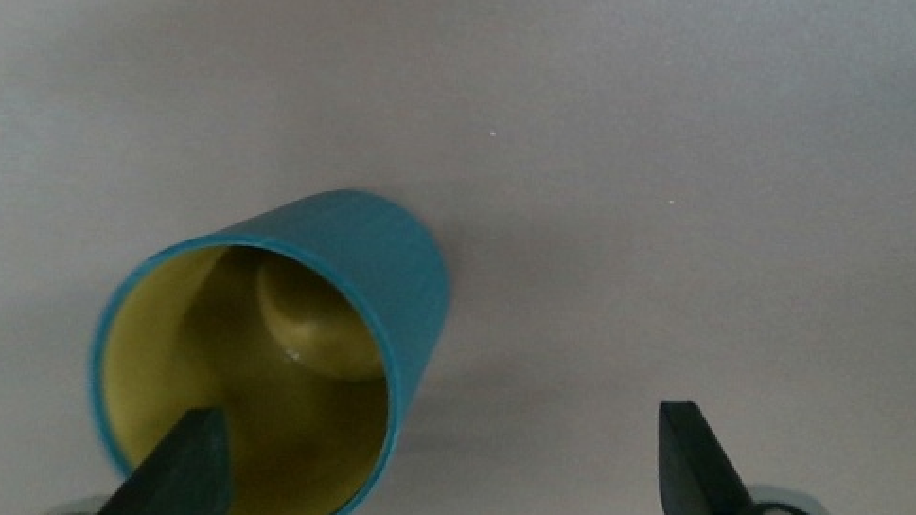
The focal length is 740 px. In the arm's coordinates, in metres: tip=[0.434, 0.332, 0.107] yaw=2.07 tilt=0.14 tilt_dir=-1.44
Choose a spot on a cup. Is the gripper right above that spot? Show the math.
Cup: pixel (292, 319)
Going straight down, the gripper lands at: (499, 291)
Error right in the image ≈ -0.072 m
Error up in the image ≈ -0.006 m
Image right, in the arm's axes = (cos(yaw), sin(yaw)) = (cos(2.07), sin(2.07)) = (-0.479, 0.878)
Image up, in the arm's axes = (-sin(yaw), cos(yaw)) = (-0.878, -0.479)
Move = error right × image right + error up × image up = -0.072 × (-0.479, 0.878) + (-0.006) × (-0.878, -0.479) = (0.040, -0.060) m
Goal = tip + move = (0.434, 0.332) + (0.040, -0.060) = (0.474, 0.272) m
Length of the move = √(0.040² + (-0.060)²) = 0.072 m
Lined up (within 0.02 m)? 0.072 ≥ 0.02, so no
